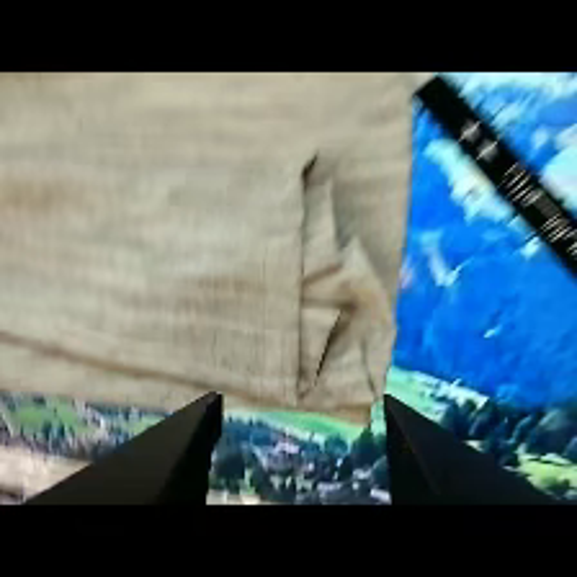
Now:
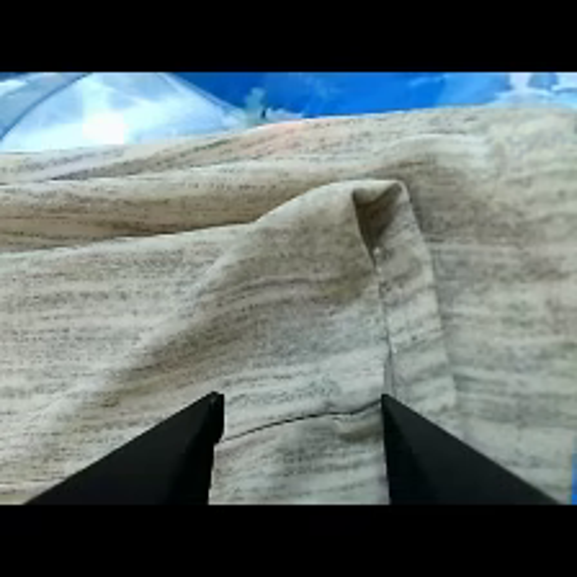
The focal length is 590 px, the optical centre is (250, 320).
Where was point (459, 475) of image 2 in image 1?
on the gripper
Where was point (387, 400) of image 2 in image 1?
on the gripper
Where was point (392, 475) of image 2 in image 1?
on the gripper
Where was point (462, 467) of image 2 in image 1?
on the gripper
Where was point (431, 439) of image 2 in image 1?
on the gripper
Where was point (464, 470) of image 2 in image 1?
on the gripper
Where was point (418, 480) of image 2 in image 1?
on the gripper
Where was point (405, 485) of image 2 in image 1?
on the gripper
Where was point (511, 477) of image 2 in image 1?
on the gripper
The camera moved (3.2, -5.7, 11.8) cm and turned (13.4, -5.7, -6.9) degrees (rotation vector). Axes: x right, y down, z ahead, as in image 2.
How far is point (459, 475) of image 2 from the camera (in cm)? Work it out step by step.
Same point in image 1: it moves with the camera, so can't triangulate
Estimated depth: about 11.4 cm
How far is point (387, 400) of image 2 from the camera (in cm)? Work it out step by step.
Same point in image 1: it moves with the camera, so can't triangulate
Estimated depth: about 15.9 cm
